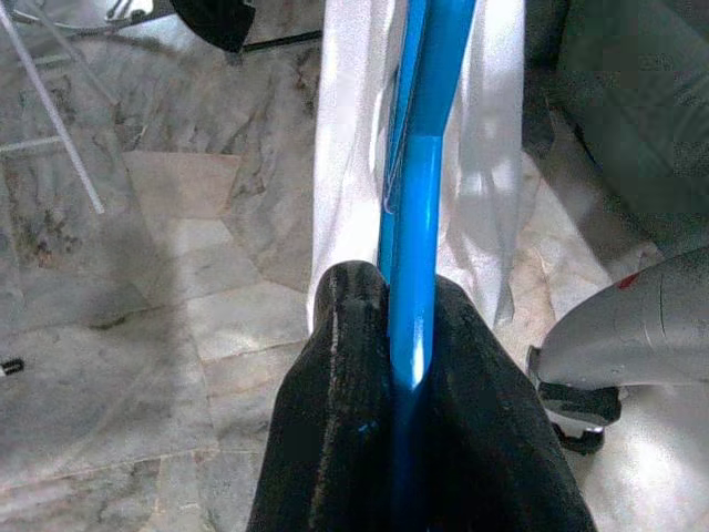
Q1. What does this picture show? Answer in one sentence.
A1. It shows a black gripper grasping a shiny blue bar-like object in front of a white cloth, above a stone-patterned floor.

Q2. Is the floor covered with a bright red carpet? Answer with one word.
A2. No

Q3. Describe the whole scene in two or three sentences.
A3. A black two-fingered gripper holds a shiny blue bar-like object, with a white cloth or sheet hanging behind it. The floor below is covered in grey and beige stone pieces. On the right are a dark greenish-grey surface and a light grey rounded object with what looks like a caster wheel, and thin pale rods are at the upper left.

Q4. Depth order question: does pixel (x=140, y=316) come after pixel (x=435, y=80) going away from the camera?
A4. yes

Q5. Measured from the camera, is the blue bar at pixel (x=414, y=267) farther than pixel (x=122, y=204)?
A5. no

